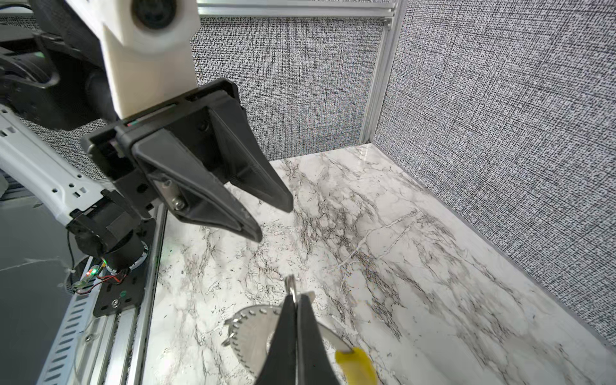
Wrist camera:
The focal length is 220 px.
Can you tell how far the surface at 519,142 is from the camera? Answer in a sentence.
Its depth is about 45.0 cm.
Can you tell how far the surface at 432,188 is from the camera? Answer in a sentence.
Its depth is about 65.2 cm.
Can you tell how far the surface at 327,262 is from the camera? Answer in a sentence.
Its depth is about 45.1 cm.
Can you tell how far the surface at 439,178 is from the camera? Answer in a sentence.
Its depth is about 63.1 cm.
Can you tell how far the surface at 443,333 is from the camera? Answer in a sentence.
Its depth is about 36.0 cm.
